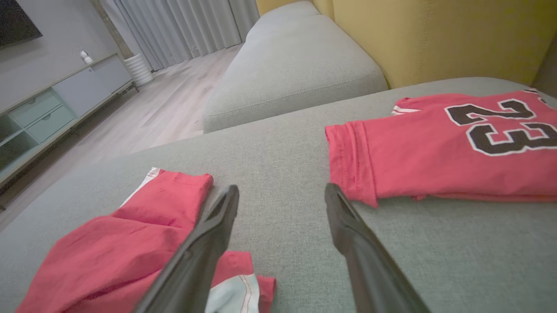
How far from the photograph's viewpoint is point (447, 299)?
0.15 metres

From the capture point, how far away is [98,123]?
2.25 meters

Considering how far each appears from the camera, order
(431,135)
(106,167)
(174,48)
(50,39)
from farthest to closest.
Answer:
(174,48) > (50,39) > (106,167) > (431,135)

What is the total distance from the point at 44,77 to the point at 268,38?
2.51m

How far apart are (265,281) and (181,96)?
2286 millimetres

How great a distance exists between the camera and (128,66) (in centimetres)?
280.1

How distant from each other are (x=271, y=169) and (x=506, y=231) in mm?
242

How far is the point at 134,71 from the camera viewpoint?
9.488 feet

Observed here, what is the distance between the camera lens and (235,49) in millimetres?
3123

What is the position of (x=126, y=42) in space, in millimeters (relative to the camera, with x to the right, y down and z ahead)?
(-2227, -1926, 3037)

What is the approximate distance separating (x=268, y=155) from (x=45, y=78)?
304.0 centimetres

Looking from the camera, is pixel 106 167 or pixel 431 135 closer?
pixel 431 135

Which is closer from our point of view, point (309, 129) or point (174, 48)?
point (309, 129)

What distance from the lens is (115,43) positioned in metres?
2.83

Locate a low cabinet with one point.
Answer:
[44, 113]

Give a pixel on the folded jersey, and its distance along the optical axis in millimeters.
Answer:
[444, 148], 212 millimeters

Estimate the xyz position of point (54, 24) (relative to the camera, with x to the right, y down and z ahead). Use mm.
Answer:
(-2442, -1634, 2153)

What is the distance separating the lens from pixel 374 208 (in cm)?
21.4

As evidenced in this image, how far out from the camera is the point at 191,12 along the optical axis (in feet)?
10.29
